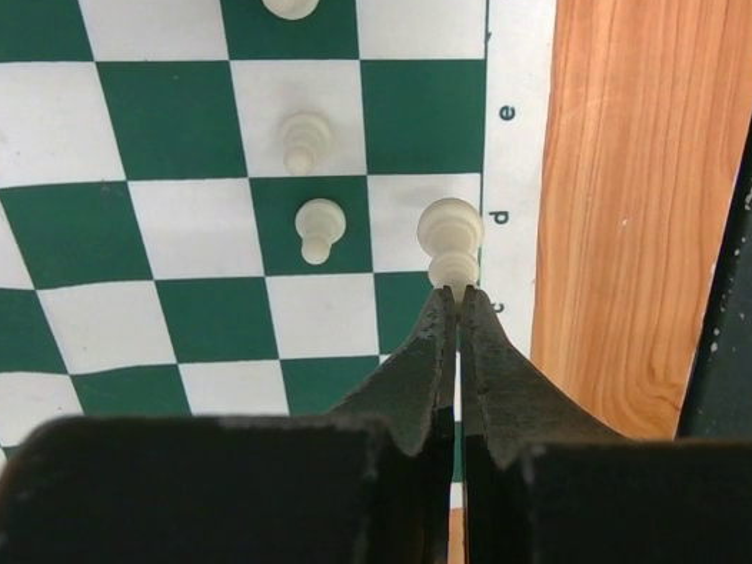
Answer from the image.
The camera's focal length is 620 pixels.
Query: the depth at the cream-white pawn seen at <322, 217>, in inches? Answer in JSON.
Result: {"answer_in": 8}
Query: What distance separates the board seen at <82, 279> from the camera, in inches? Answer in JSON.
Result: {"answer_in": 8}
